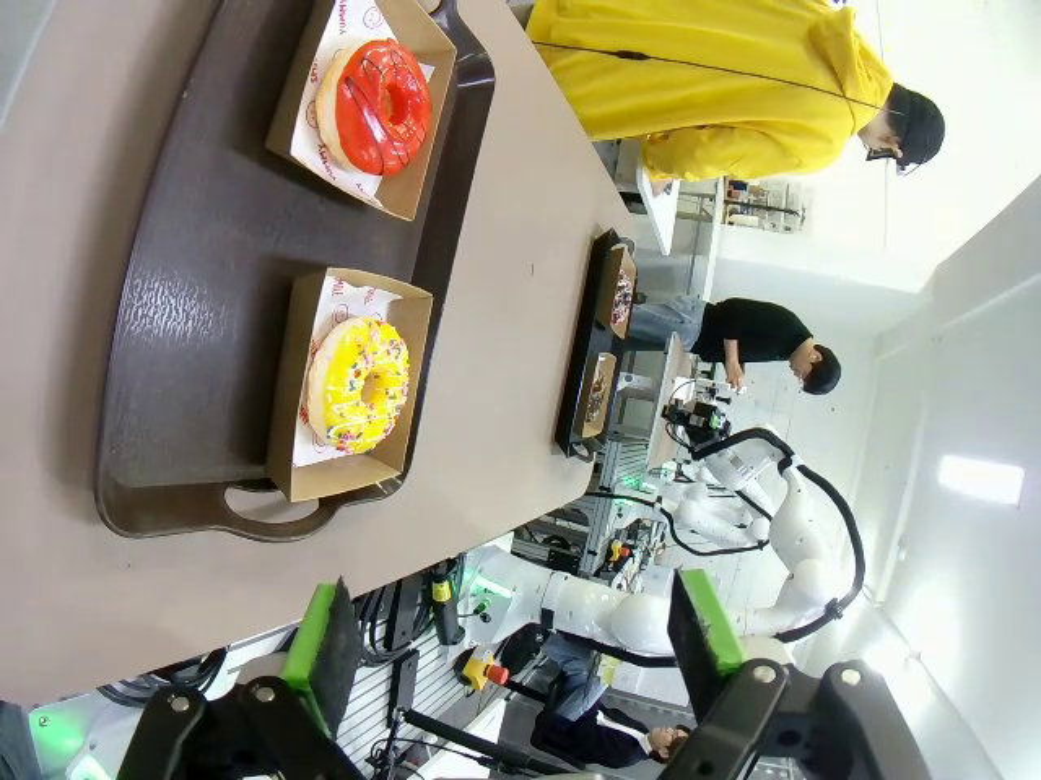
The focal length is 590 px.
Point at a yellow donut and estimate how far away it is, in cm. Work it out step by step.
Location: (360, 366)
Endpoints: (357, 317), (357, 452)
Apparent span = 452 − 317 = 135 px
Real span ≈ 9.3 cm
Depth = focal length × real span / apparent span = 590 × 9.3 / 135 = 40.6 cm
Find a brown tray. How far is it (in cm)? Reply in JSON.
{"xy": [236, 220], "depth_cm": 29.2}
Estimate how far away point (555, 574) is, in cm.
114.4
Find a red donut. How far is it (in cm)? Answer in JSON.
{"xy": [374, 109], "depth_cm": 32.2}
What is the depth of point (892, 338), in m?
4.241
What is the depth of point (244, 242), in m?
0.302
